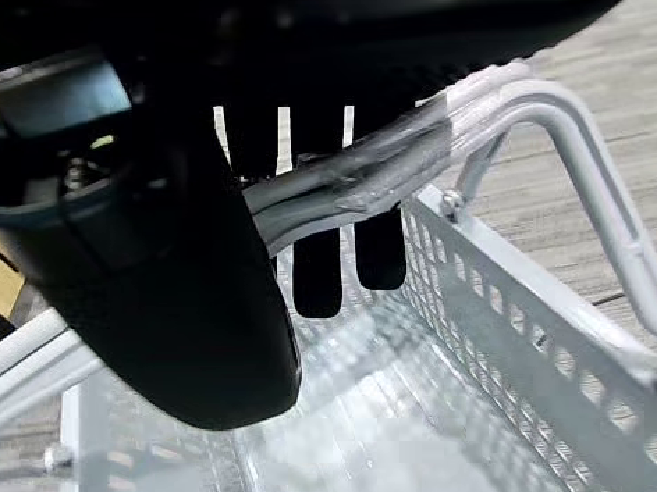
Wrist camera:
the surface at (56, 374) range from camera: 12 cm
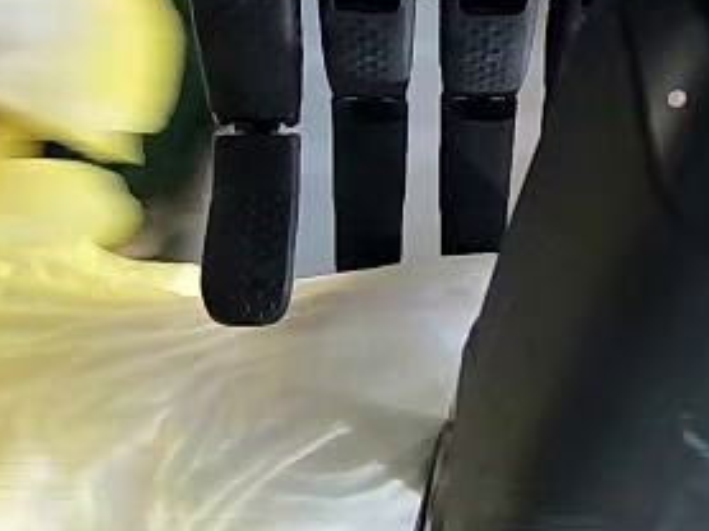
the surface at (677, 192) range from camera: 5 cm
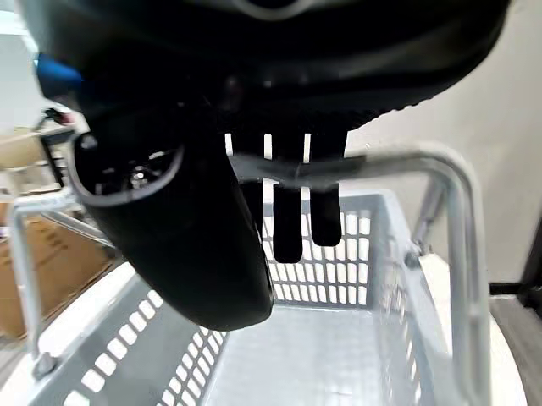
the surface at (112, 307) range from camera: 25 cm
